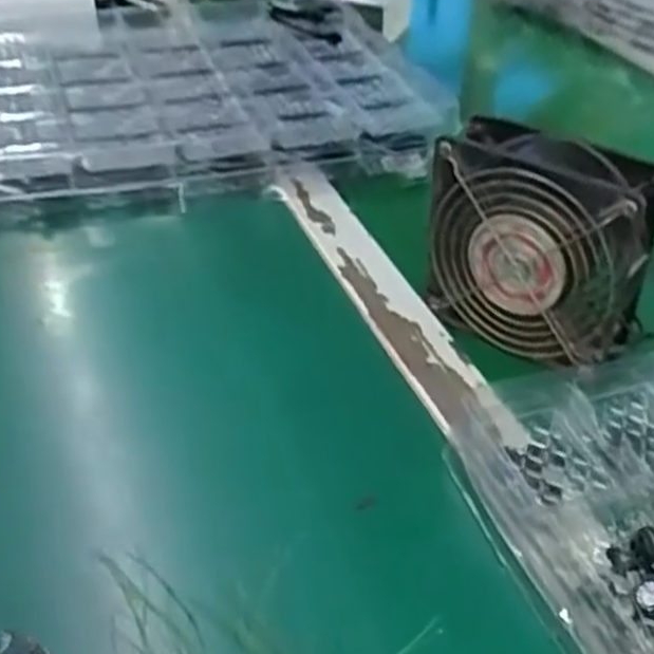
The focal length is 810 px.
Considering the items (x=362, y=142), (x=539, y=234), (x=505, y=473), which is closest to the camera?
(x=505, y=473)

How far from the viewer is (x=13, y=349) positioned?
24.99 inches

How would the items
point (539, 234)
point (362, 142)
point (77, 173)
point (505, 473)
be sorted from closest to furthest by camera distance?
point (505, 473) < point (539, 234) < point (77, 173) < point (362, 142)

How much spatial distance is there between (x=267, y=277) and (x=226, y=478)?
18.7 cm

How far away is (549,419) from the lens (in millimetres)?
397

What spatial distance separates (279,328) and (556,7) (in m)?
0.668

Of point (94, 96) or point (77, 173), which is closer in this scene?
point (77, 173)

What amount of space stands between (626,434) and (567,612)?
0.104 metres

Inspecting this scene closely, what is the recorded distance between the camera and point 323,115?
695 mm

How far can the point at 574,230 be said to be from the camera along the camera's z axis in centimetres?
42.9

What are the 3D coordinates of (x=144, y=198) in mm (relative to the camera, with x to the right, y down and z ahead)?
(-131, -90, 609)

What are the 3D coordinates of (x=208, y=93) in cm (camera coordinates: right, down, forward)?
(-10.1, -19.7, 73.9)

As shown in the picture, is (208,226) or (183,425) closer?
(208,226)

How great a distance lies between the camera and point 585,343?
1.508ft

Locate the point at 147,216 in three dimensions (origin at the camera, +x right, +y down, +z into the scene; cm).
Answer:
(-13.0, -7.8, 61.1)

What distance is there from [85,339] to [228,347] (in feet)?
0.358

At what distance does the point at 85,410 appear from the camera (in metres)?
0.662

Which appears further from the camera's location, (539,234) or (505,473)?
(539,234)

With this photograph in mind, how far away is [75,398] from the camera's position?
65.6cm

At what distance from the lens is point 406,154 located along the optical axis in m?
0.656

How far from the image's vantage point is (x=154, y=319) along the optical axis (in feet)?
2.062

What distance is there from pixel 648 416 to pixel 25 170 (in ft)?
1.492

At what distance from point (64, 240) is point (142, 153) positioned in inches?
3.30
